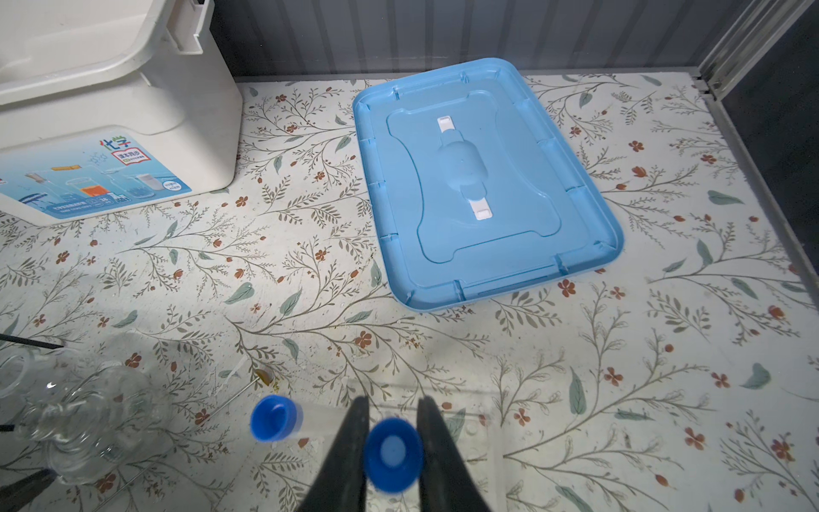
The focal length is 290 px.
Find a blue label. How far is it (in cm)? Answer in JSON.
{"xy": [86, 175], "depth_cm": 32.3}
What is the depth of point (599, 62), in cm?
44.8
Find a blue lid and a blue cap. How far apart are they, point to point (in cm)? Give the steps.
Blue lid: at (493, 216), depth: about 32.5 cm
Blue cap: at (393, 450), depth: about 7.0 cm
Difference across the image: about 13.8 cm
Depth difference = 32.5 - 7.0 = 25.5 cm
Total distance = sqrt(difference across the image^2 + depth difference^2) = sqrt(13.8^2 + 25.5^2) = 29.0 cm
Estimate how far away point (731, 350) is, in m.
0.25
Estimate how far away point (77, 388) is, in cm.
23.5
